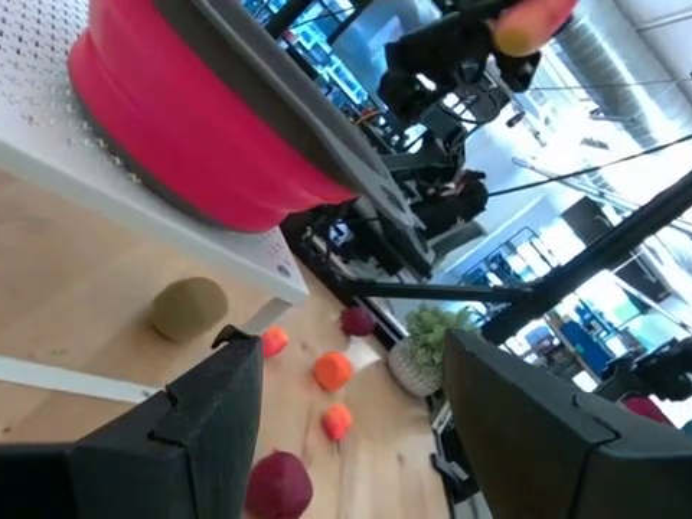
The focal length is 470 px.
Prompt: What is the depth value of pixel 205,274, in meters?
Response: 0.486 meters.

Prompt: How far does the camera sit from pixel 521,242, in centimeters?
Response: 459.7 centimeters.

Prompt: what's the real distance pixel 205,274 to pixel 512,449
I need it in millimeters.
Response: 445 millimeters.

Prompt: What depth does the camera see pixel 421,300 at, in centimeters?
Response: 79.1 centimeters.

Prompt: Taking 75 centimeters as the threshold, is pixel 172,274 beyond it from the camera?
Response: No.

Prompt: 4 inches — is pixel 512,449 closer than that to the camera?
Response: Yes.

